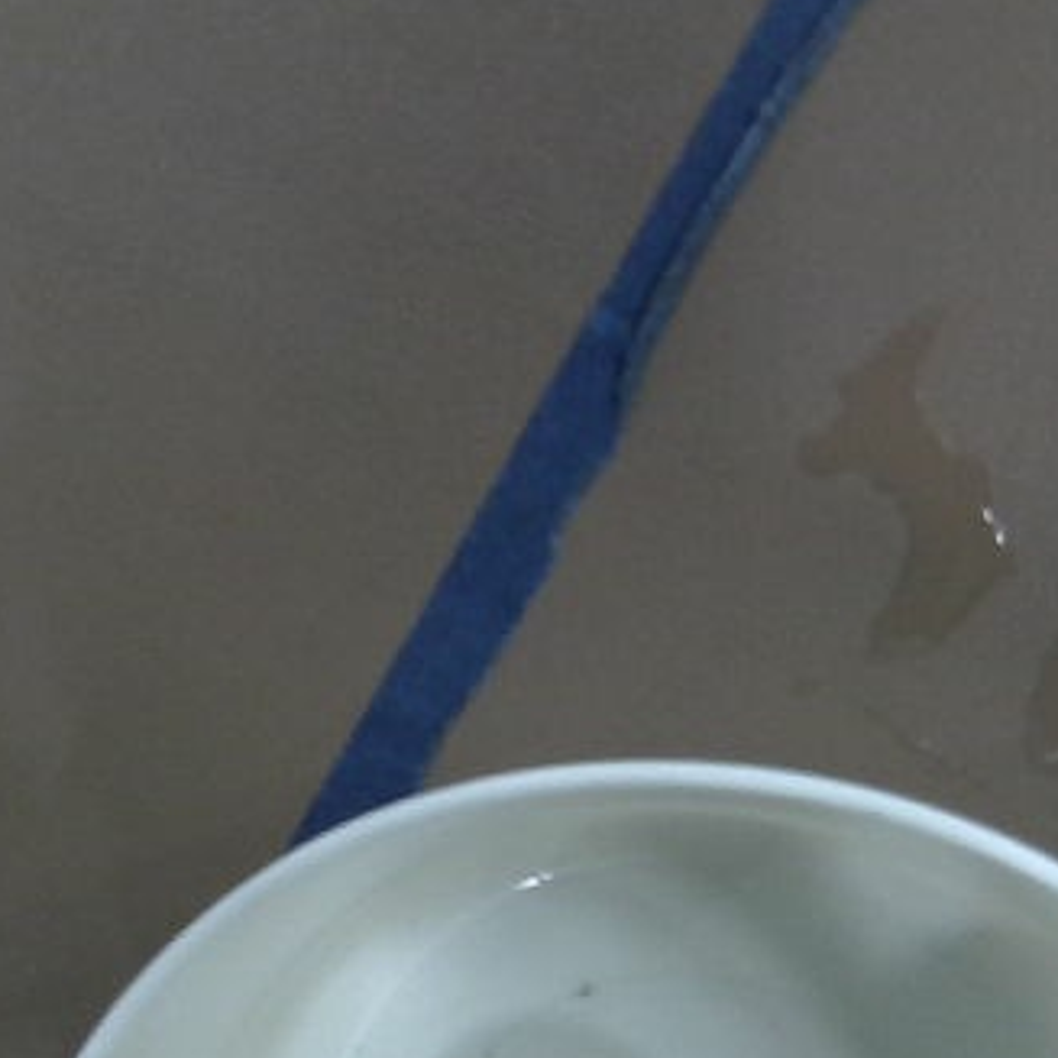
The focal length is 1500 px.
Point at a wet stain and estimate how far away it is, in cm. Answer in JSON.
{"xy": [881, 438], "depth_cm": 15.6}
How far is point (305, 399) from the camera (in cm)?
16.6
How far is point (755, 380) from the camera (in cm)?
15.7
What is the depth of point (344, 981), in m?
0.166
